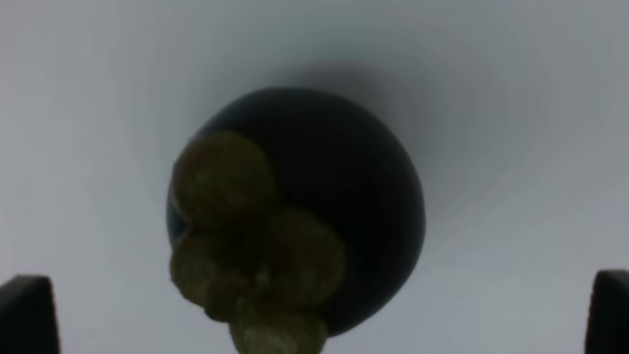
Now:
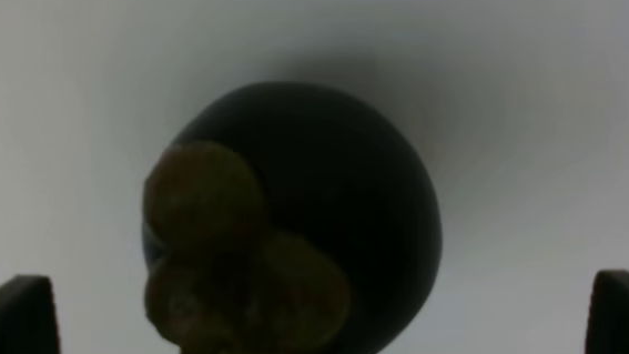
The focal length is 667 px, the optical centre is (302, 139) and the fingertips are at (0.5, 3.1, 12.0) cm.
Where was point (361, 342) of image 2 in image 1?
[354, 305]
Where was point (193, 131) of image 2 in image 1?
[214, 125]
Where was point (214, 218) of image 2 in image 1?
[232, 194]
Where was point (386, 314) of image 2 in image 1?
[376, 282]
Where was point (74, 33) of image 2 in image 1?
[108, 46]
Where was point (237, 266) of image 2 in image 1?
[251, 236]
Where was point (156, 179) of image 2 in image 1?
[185, 161]
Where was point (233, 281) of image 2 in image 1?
[247, 248]
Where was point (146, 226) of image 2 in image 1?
[174, 202]
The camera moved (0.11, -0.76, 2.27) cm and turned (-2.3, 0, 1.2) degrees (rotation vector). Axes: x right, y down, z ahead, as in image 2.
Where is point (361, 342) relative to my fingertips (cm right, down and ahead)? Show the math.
Match in image 1: (354, 305)
Lens distortion: small
Corrected for the turn = (354, 305) rotated by (2.3, 0, -1.2) degrees = (357, 276)
Disparity in y = 276 - 342 = -66 px
Pixels from centre = 276 - 139 = 137 px
Depth = (focal length · move down - pixels from centre · move ahead) / disparity = (667 · (-0.76) - 137 · 2.27) / (-66) = (-506.92 - 310.99) / (-66) = -817.91 / (-66) = 12.4 cm
Right of the camera = (x - centre x) · depth / focal length = (361 - 302) · 12.4 / 667 = 1.1 cm
Down from the camera = (y - centre y) · depth / focal length = (342 - 139) · 12.4 / 667 = 3.8 cm
From the fingertips = (right, down, depth) - fingertips = (1.1, 3.8, 12.4) - (0.5, 3.1, 12.0) = (0.6, 0.7, 0.4) cm
If I closed now, would that point be between the fingertips? yes
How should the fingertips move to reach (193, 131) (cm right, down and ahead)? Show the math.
Match in image 1: (214, 125)
Lens distortion: small
Corrected for the turn = (214, 125) rotated by (2.3, 0, -1.2) degrees = (213, 100)
Disparity in y = 100 - 131 = -31 px
Pixels from centre = 100 - 139 = -39 px
Depth = (focal length · move down - pixels from centre · move ahead) / disparity = (667 · (-0.76) - (-39) · 2.27) / (-31) = (-506.92 - (-88.53)) / (-31) = -418.39 / (-31) = 13.5 cm
Right of the camera = (x - centre x) · depth / focal length = (193 - 302) · 13.5 / 667 = -2.2 cm
Down from the camera = (y - centre y) · depth / focal length = (131 - 139) · 13.5 / 667 = -0.2 cm
From the fingertips = (right, down, depth) - fingertips = (-2.2, -0.2, 13.5) - (0.5, 3.1, 12.0) = (-2.7, -3.3, 1.5) cm
If I closed now, would that point be between the fingertips? no
